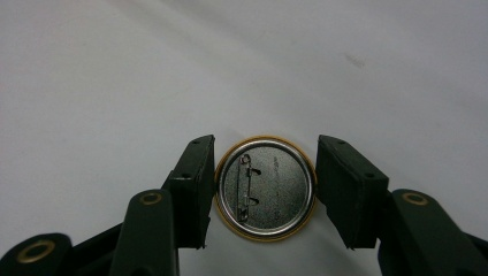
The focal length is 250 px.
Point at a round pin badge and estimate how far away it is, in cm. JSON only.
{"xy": [276, 196], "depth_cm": 9.0}
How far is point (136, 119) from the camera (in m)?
0.126
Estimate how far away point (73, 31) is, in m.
0.148
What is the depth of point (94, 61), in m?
0.139
